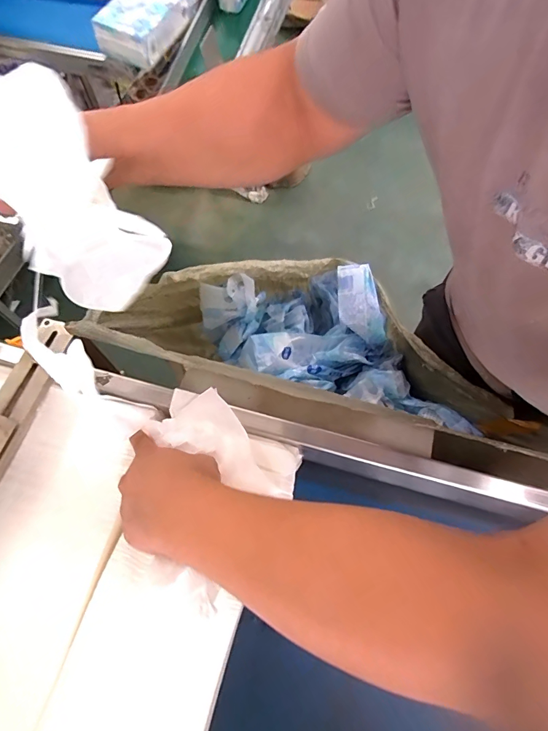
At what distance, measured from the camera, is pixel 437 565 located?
0.207 meters

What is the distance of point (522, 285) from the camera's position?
27.5 centimetres

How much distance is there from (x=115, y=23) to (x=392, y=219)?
136.6 centimetres

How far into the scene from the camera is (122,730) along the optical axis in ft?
1.222

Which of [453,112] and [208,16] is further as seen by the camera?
[208,16]

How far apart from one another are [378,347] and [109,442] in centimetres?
49.0

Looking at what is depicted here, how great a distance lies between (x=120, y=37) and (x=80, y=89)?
69.1 centimetres

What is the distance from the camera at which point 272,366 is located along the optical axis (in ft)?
2.383

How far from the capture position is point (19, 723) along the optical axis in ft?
1.212

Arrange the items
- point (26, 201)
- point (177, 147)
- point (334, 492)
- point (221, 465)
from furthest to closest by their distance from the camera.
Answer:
point (334, 492), point (221, 465), point (177, 147), point (26, 201)

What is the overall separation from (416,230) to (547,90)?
1911 mm

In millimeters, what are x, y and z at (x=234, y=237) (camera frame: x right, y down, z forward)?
(-189, -622, 1854)

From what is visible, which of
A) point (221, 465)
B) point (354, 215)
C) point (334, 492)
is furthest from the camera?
point (354, 215)

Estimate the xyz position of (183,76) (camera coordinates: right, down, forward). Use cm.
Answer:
(-34.7, -110.8, 146.3)

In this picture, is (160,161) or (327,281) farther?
(327,281)

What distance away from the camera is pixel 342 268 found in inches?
28.64

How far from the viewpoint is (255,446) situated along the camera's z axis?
0.456m

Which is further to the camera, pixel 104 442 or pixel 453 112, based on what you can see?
pixel 104 442

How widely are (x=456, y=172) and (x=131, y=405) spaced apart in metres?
0.416

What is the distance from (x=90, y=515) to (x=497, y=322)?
1.573ft

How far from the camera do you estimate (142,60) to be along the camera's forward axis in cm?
119.2

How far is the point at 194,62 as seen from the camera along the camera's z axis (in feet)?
4.907

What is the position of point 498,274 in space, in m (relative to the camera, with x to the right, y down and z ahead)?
(0.175, -0.071, 0.298)
